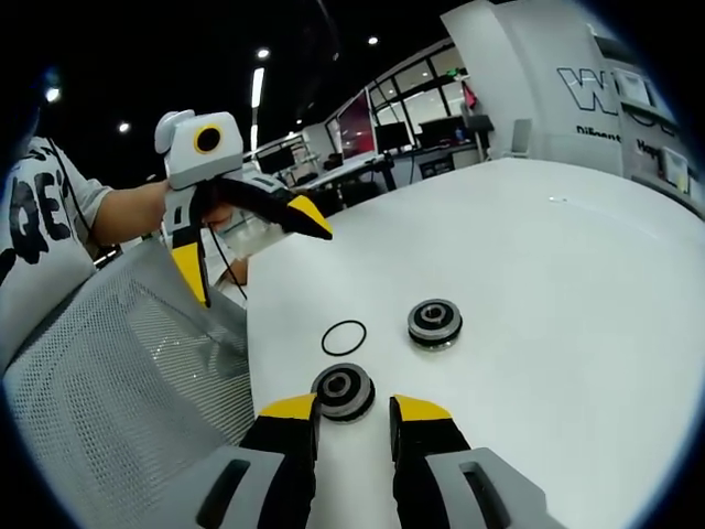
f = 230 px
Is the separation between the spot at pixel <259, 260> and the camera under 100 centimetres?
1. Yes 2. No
1
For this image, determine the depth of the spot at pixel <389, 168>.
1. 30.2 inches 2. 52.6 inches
1
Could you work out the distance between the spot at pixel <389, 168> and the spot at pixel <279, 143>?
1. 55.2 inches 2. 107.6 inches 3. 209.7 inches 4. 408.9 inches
3
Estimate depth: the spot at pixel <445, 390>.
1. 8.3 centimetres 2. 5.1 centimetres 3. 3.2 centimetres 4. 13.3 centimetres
4
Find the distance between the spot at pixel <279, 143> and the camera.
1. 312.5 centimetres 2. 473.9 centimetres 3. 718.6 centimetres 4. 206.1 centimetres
2
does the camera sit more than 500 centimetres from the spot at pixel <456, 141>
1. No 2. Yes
1
